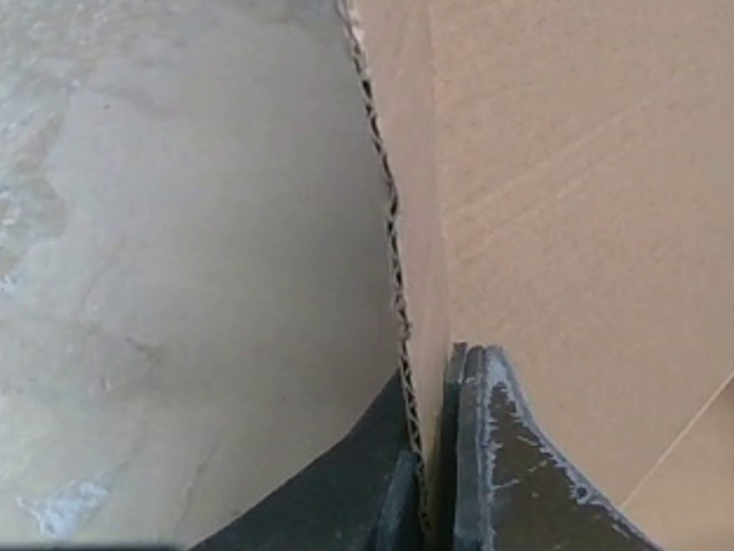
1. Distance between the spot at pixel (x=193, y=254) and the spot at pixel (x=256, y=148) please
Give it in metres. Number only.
0.040
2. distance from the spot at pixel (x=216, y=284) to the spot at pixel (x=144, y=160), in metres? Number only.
0.044
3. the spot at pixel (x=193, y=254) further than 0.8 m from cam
no
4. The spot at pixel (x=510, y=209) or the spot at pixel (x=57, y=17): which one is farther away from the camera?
spot at pixel (x=57, y=17)
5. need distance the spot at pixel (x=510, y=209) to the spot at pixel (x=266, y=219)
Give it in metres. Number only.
0.166
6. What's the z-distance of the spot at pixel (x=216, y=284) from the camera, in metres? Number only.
0.322
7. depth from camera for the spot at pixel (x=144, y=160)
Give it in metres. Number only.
0.317
